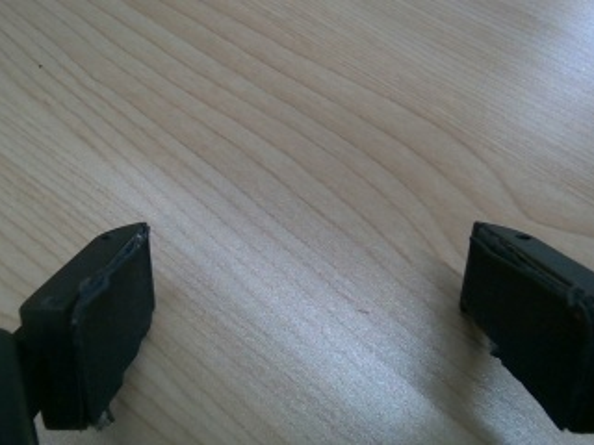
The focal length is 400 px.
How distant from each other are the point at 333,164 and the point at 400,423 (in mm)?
72

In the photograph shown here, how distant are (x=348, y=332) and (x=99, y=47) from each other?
13.6 cm

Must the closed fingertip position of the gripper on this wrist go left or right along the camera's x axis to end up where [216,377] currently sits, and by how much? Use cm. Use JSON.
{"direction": "left", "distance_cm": 2.1}

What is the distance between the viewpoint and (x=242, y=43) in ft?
0.494

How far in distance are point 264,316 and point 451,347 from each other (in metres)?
0.046

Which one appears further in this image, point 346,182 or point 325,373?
point 346,182

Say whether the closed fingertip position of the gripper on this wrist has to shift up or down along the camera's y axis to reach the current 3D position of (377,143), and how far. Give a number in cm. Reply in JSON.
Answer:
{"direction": "up", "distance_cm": 3.1}

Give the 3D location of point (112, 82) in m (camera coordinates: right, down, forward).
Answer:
(-0.066, -0.050, 0.139)

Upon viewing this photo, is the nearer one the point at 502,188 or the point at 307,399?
the point at 307,399

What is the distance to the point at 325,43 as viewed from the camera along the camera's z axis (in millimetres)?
152

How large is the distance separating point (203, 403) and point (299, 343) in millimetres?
26

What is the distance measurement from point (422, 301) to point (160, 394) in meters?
0.068

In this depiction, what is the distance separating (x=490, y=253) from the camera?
0.081 meters

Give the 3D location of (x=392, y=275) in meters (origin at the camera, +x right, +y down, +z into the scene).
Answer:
(0.025, 0.014, 0.108)

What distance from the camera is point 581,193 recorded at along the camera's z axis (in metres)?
0.123

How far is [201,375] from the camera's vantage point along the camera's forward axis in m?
0.094

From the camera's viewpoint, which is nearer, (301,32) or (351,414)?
(351,414)

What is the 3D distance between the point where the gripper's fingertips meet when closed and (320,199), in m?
0.015

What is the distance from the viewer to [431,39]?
0.509 feet

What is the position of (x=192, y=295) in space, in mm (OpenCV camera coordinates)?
(-27, 19, 103)

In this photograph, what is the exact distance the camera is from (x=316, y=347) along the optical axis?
0.322 ft

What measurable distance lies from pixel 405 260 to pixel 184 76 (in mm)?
98

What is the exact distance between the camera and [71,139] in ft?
0.412

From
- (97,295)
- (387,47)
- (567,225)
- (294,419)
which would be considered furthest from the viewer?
(387,47)

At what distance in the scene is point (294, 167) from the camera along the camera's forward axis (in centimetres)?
12.4

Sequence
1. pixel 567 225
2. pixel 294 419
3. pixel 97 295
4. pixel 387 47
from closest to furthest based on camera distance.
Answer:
1. pixel 97 295
2. pixel 294 419
3. pixel 567 225
4. pixel 387 47

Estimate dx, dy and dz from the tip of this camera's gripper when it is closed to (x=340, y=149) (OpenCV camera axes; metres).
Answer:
(0.012, -0.029, 0.015)
